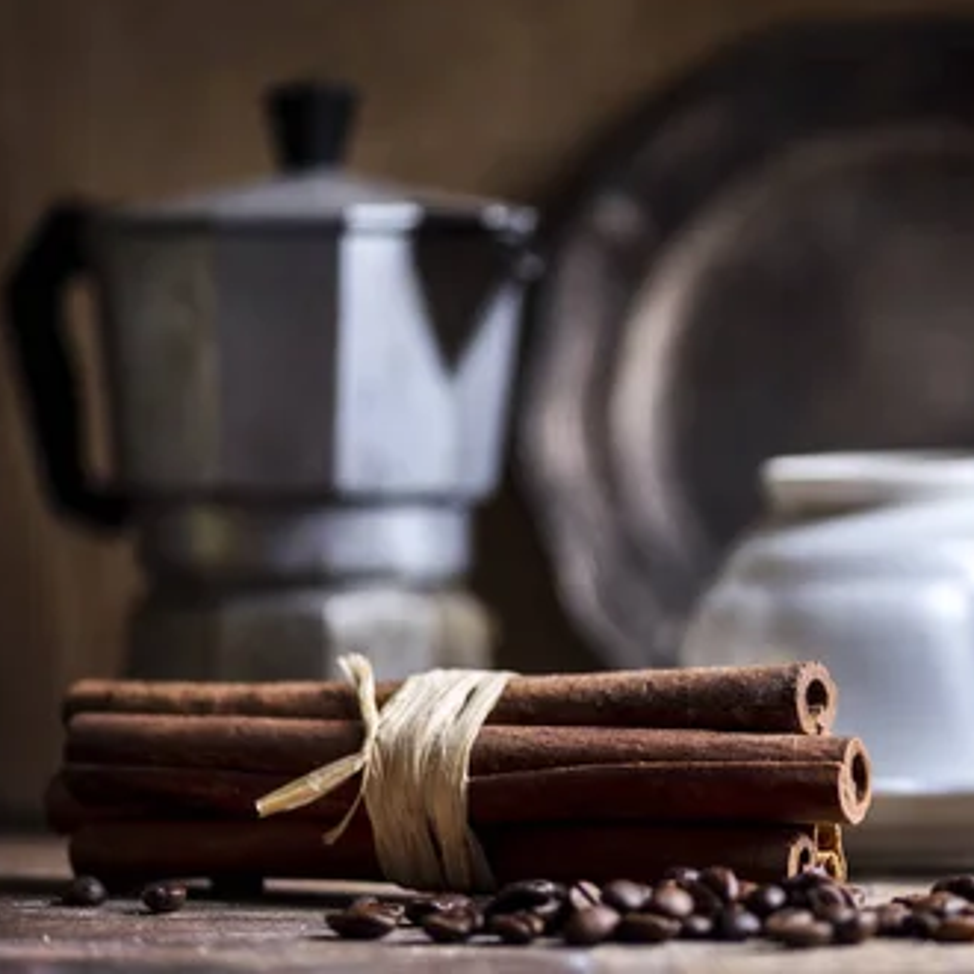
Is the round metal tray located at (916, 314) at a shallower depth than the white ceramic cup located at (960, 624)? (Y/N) N
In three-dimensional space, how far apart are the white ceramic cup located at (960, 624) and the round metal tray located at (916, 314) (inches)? 5.8 inches
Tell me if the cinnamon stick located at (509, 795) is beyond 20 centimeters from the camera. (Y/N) Y
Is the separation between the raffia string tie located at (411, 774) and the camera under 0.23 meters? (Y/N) N
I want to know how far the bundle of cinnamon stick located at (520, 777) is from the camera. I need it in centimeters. 50.0 centimeters
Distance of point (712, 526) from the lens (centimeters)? 67.3 centimeters
